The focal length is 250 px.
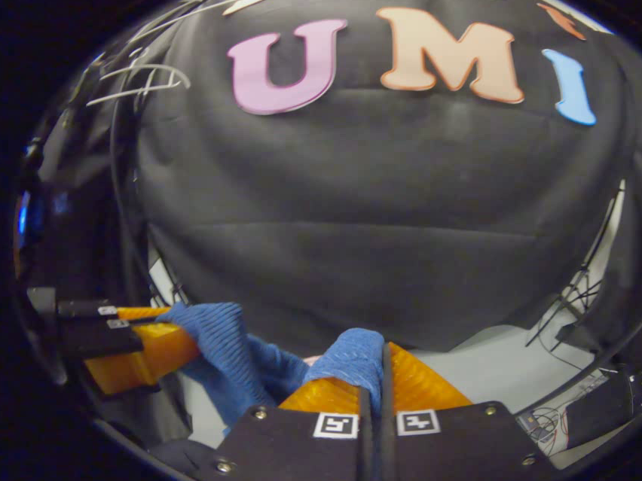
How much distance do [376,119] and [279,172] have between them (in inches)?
9.58

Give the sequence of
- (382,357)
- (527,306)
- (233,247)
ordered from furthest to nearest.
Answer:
1. (527,306)
2. (233,247)
3. (382,357)

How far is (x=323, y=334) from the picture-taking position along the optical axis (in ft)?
2.653

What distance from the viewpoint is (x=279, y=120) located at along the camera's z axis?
0.464 metres

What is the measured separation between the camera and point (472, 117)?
0.377m

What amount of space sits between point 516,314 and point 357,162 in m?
1.005

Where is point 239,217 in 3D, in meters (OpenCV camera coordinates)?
(-0.210, -0.067, 0.595)

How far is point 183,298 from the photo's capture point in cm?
71.0

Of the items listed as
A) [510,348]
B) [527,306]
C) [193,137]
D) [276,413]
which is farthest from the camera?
[510,348]

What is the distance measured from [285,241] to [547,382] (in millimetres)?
1722

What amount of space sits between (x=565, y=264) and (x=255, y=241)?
1.054m

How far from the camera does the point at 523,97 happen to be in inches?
12.29

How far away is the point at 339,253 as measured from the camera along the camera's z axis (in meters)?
0.589

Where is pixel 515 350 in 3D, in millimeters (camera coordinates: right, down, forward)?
(1120, 760, 948)

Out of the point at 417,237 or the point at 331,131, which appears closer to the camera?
the point at 331,131

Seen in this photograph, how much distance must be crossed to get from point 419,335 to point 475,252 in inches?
17.93

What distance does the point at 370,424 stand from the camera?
0.061 meters

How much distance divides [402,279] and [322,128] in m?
0.465

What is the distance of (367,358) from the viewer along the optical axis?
0.109 meters

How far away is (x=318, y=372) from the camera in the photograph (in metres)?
0.103

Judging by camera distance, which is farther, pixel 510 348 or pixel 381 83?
pixel 510 348

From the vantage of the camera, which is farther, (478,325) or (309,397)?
(478,325)

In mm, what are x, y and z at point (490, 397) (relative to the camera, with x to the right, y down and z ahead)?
(846, 968, 786)
